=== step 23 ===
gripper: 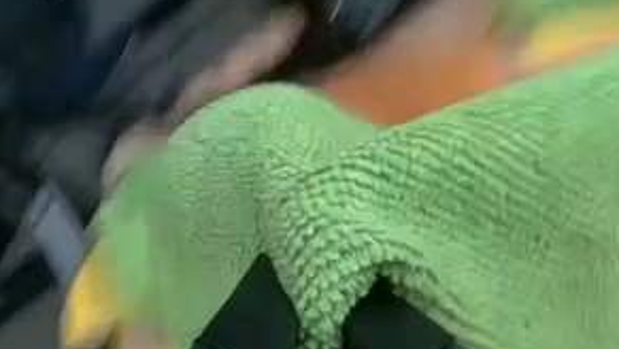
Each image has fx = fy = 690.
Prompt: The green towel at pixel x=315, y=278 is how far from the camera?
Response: 8.9 cm

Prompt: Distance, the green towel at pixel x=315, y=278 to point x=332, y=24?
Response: 67.5 cm

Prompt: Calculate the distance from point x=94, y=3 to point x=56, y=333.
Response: 67.3 cm

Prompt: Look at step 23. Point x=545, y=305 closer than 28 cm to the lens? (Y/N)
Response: Y

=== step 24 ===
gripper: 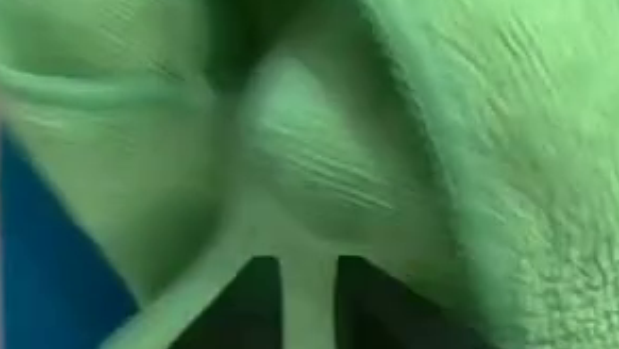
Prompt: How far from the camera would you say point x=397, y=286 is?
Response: 9.4 cm

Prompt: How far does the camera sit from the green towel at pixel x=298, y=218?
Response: 11.3 cm

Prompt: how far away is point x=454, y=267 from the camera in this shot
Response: 10.4 cm

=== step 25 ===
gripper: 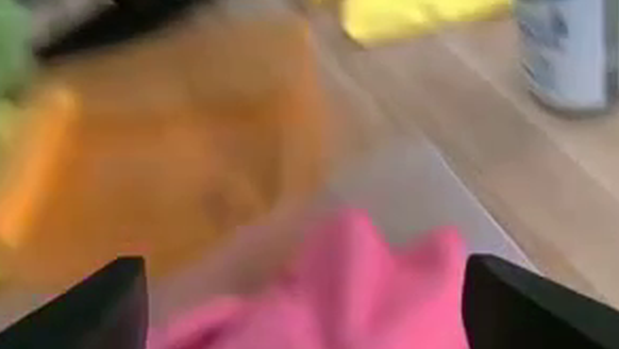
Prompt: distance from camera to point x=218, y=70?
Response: 55.5 cm

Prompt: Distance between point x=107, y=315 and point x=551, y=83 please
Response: 41.1 cm

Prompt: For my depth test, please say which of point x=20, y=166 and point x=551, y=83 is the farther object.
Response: point x=20, y=166

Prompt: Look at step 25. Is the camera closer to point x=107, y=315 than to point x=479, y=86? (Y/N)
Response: Y

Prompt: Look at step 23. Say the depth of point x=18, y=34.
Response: 251.0 cm

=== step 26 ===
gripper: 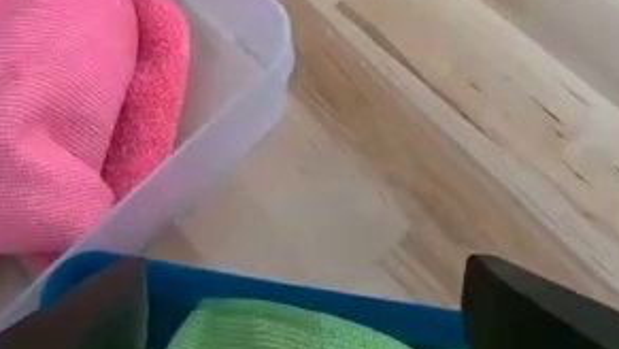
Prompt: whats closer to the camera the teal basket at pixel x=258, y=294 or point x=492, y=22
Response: the teal basket at pixel x=258, y=294

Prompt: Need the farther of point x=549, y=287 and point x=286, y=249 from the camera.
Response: point x=286, y=249

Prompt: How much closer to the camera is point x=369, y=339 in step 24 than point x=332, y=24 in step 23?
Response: 65.6 cm

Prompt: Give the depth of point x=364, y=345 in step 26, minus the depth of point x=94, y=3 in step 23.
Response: -102.1 cm

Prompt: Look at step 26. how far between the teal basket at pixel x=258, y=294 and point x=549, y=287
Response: 14.7 cm

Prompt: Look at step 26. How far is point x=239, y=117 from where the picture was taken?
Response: 26.7 cm

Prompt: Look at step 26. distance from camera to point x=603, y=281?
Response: 28.7 cm

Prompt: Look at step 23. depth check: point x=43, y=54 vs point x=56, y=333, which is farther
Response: point x=43, y=54

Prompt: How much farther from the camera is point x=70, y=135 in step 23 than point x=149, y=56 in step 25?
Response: 17.6 cm

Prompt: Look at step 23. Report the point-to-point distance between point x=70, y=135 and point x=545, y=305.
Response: 69.0 cm

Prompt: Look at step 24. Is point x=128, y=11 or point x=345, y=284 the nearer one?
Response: point x=345, y=284

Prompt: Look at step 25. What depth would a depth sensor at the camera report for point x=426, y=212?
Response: 42.3 cm

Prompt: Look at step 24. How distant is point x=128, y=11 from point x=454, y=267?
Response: 7.3 cm

